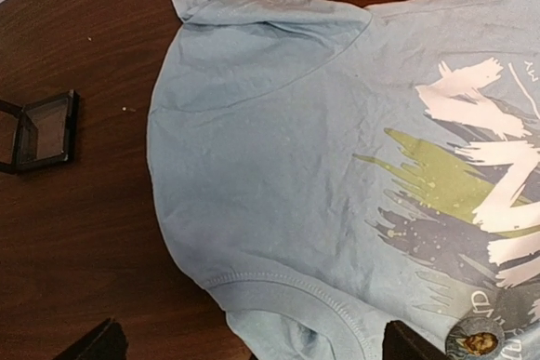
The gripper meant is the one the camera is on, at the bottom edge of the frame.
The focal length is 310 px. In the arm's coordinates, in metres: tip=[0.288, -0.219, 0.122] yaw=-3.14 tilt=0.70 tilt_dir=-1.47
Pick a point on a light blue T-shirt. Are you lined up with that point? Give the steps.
Light blue T-shirt: at (345, 152)
Where the gripper would land if it went straight down: (265, 309)
Error right in the image ≈ 0.055 m
Error up in the image ≈ 0.104 m
Image right, in the arm's axes = (cos(yaw), sin(yaw)) = (cos(-3.14), sin(-3.14)) = (-1.000, -0.002)
Image up, in the arm's axes = (-sin(yaw), cos(yaw)) = (0.002, -1.000)
Move = error right · image right + error up · image up = 0.055 · (-1.000, -0.002) + 0.104 · (0.002, -1.000) = (-0.055, -0.104) m
Goal = tip + move = (0.288, -0.219) + (-0.055, -0.104) = (0.233, -0.323) m
Length of the move = √((-0.055)² + (-0.104)²) = 0.118 m
Lined up (within 0.02 m)? 0.118 ≥ 0.02, so no
